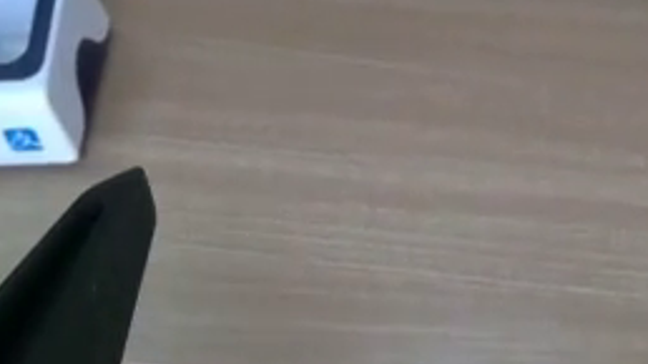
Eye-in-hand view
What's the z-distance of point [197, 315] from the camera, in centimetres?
42.5 centimetres

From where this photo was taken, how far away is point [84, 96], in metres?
0.498 metres

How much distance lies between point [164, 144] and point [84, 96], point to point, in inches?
2.3 inches

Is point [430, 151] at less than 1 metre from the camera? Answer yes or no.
yes

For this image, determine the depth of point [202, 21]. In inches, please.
20.9 inches

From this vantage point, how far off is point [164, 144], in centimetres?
48.3 centimetres

